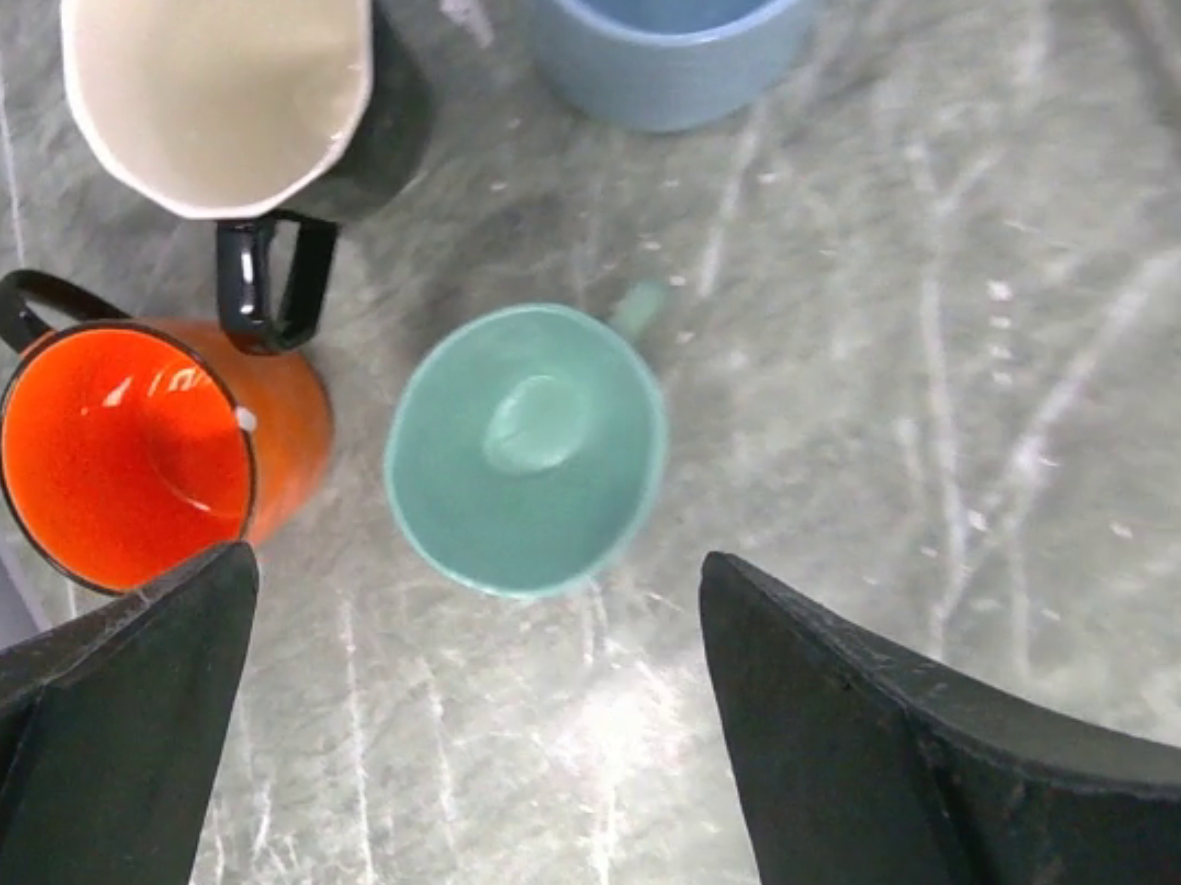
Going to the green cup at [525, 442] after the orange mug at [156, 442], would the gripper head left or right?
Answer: right
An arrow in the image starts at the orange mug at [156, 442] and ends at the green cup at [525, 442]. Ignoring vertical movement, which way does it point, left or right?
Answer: right
